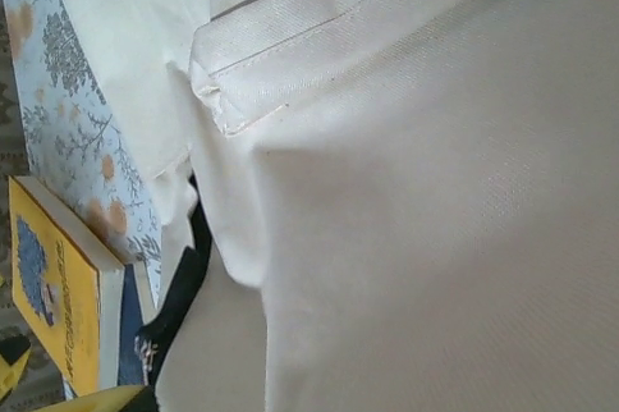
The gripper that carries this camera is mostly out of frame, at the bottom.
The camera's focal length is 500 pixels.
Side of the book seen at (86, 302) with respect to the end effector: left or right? left
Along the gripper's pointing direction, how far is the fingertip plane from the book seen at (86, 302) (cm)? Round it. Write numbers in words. twenty-four centimetres
